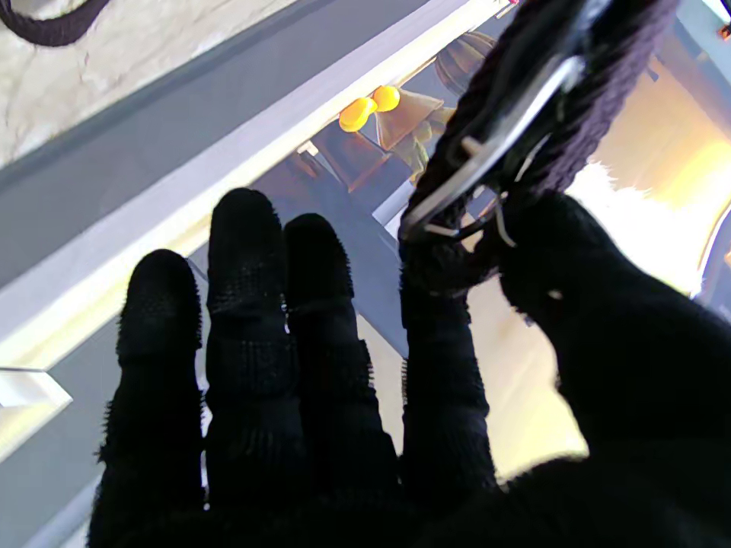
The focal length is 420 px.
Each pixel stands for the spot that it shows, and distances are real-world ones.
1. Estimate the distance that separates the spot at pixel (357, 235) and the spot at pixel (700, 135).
roughly 719 mm
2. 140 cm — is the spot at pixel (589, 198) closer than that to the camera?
yes
